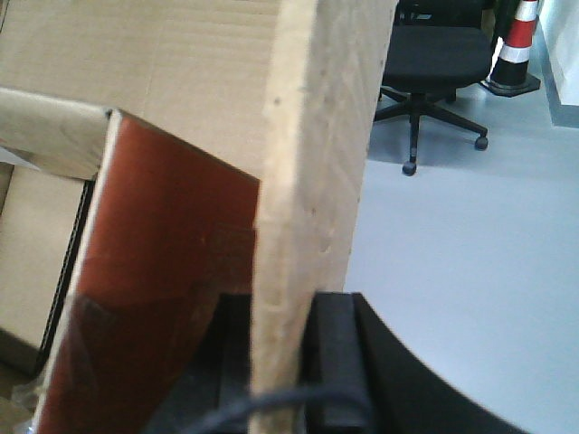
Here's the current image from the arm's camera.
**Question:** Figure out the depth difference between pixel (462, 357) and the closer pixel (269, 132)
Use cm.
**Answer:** 100.8 cm

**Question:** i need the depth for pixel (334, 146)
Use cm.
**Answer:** 11.6 cm

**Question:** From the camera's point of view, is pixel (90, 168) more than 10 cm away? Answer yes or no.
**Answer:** Yes

